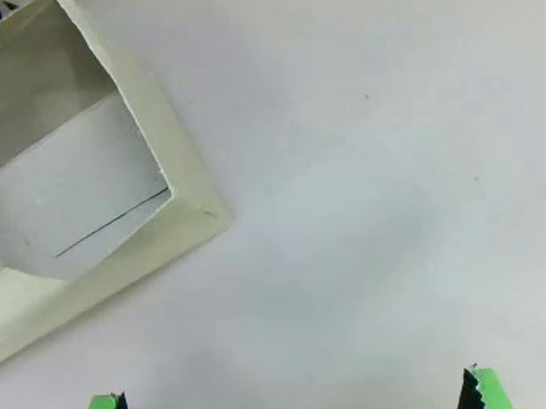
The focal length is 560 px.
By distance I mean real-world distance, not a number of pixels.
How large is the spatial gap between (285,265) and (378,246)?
0.133ft

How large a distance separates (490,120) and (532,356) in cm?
10.6

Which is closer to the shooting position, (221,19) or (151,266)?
(151,266)

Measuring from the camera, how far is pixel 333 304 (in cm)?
23.5

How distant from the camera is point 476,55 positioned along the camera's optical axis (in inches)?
9.62

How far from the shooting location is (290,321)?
9.30 inches

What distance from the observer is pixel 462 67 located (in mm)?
244

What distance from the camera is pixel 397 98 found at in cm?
24.6

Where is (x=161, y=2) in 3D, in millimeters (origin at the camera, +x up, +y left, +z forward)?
(102, 55, 268)

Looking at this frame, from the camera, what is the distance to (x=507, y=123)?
238mm

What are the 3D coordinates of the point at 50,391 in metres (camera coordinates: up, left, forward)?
(-0.088, 0.106, 0.244)

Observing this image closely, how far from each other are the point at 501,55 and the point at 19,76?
211 mm

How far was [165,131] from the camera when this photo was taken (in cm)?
20.6

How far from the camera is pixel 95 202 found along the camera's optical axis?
255 millimetres

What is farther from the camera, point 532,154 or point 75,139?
point 75,139

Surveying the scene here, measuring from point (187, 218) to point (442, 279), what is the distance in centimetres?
11.2

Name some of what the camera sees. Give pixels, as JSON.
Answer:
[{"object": "carrier", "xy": [100, 80]}]
